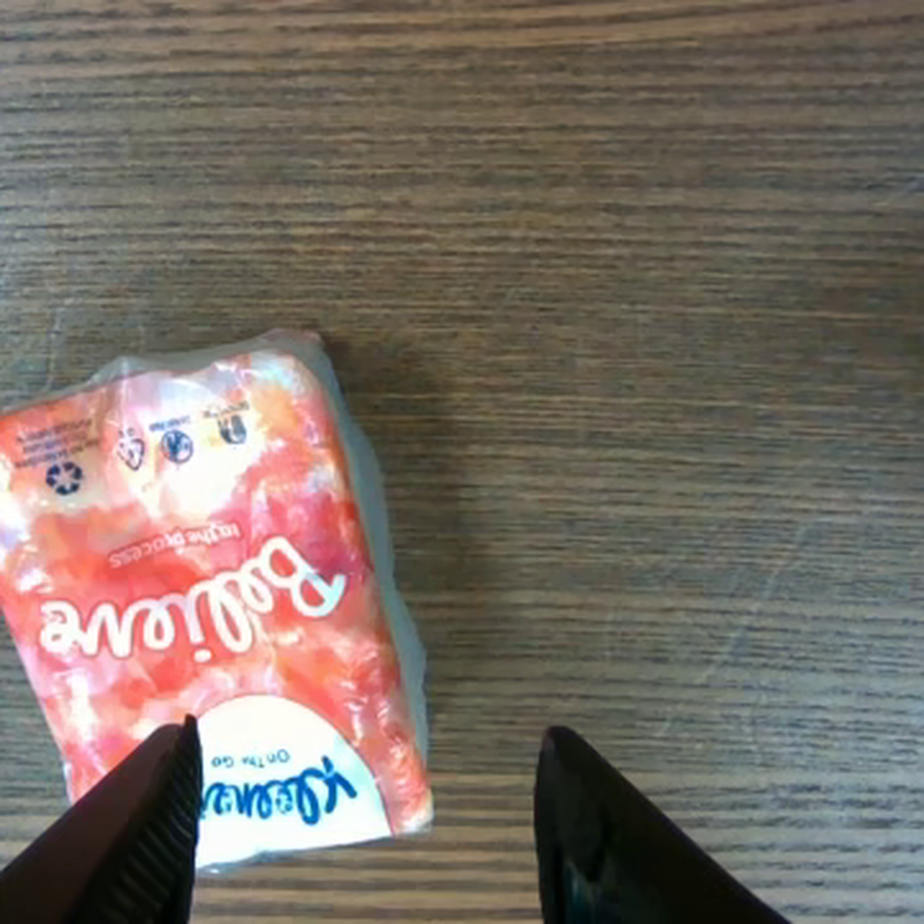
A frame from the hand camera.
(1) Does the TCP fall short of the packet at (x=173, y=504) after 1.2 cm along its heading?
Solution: yes
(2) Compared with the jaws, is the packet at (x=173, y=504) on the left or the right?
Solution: left
